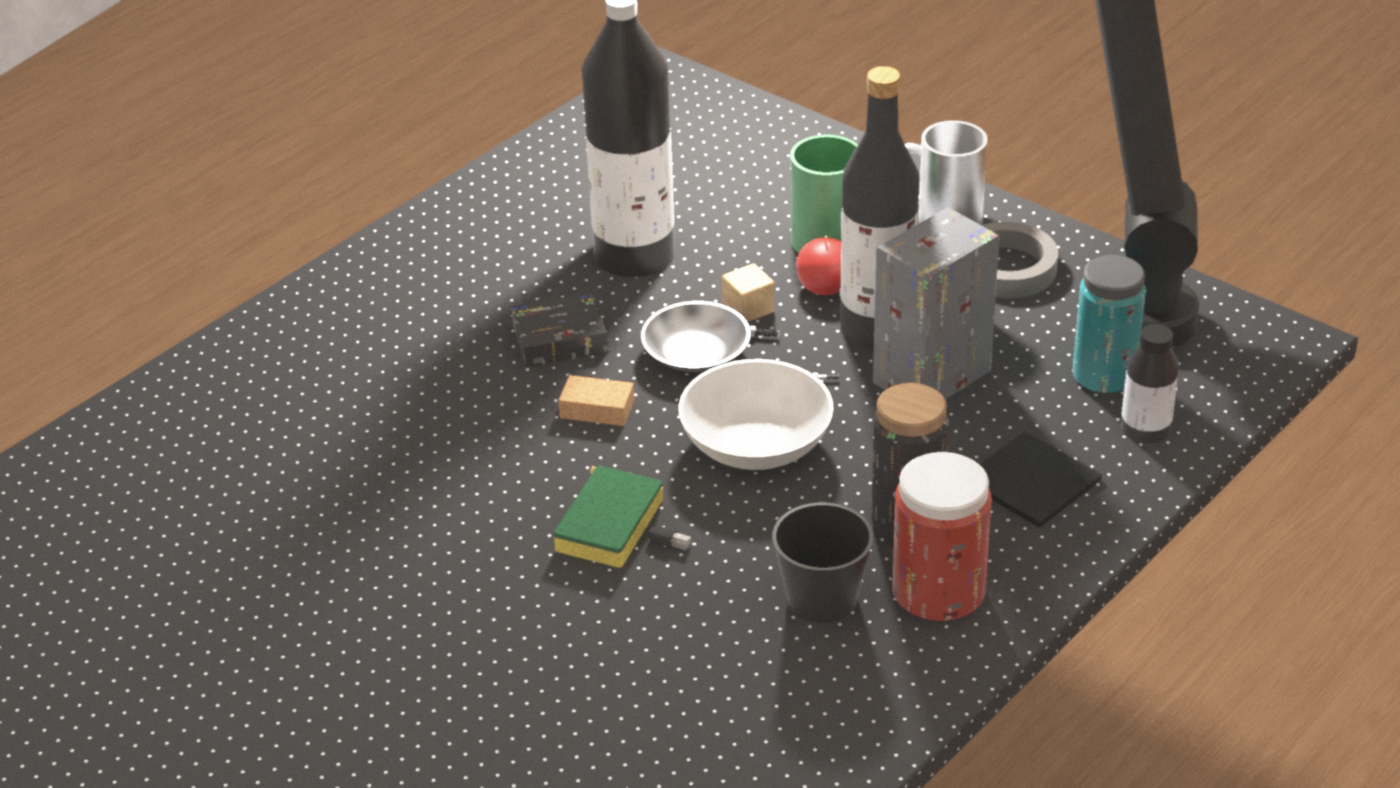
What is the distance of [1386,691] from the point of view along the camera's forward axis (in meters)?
3.12

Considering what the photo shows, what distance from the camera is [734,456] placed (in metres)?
2.25

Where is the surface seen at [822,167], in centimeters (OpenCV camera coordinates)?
(13.2, -24.4, 257.8)

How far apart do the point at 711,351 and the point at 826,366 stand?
119mm

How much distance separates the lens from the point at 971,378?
2390 millimetres

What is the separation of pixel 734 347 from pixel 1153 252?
0.43 metres

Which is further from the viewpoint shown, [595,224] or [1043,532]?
[595,224]

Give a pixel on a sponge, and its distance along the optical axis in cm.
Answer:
(608, 516), 221.7 cm

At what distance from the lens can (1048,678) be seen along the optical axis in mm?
3157

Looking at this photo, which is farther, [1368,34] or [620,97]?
[1368,34]

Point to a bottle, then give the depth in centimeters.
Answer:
[874, 204], 233.3 centimeters

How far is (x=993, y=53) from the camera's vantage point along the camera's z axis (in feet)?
14.44

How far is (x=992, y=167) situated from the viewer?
410.6cm

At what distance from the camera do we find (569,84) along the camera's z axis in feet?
14.29

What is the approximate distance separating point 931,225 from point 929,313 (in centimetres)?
9.4

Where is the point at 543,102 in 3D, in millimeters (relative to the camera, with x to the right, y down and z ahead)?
(-282, -525, 4309)

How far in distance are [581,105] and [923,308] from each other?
0.70 metres

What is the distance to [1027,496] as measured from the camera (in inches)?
88.53

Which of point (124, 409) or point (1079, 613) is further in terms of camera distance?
point (124, 409)
